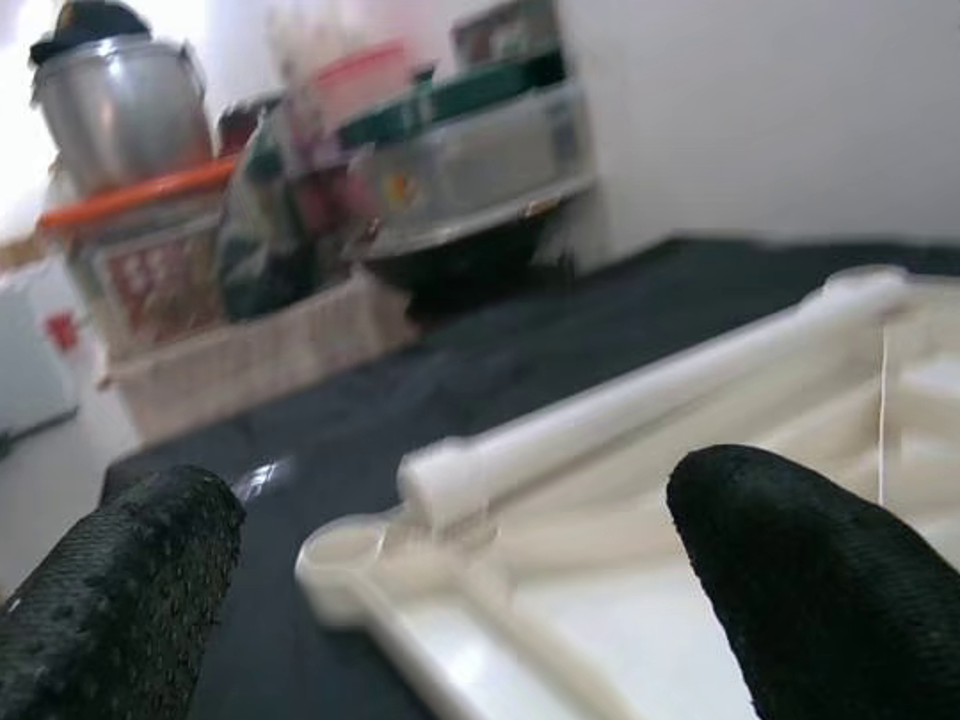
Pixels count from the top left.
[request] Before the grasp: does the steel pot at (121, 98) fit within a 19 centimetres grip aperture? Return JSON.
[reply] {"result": false}
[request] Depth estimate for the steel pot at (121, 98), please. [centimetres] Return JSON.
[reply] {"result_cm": 115.7}
